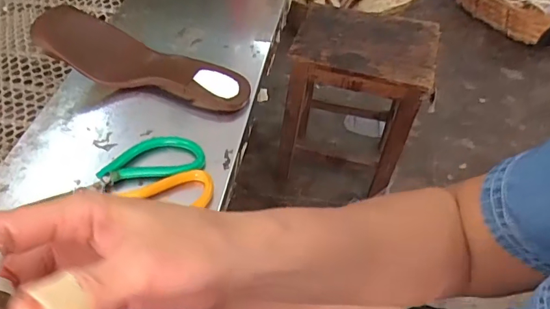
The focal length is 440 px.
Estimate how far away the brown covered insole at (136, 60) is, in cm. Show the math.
Opposite edges: (32, 23), (243, 107)
True size ≈ 26.1 cm
Size in pixels = √((243 − 32)² + (107 − 23)²) = 227 px
Depth = focal length × true size / size in pixels = 440 × 26.1 / 227 = 50.6 cm
